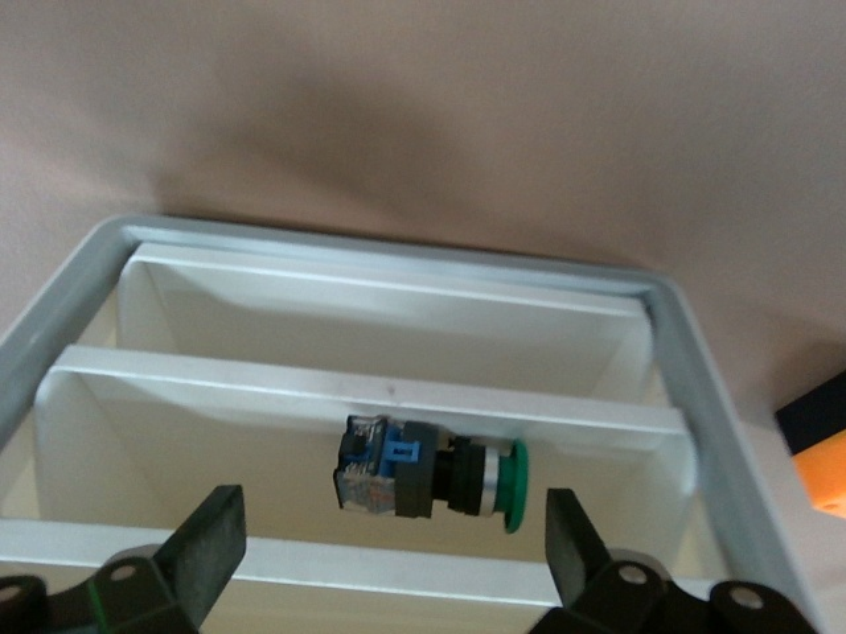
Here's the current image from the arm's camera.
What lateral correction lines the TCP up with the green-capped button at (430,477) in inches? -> right 0.5 inches
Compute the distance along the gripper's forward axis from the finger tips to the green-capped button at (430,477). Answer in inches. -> 1.6 inches
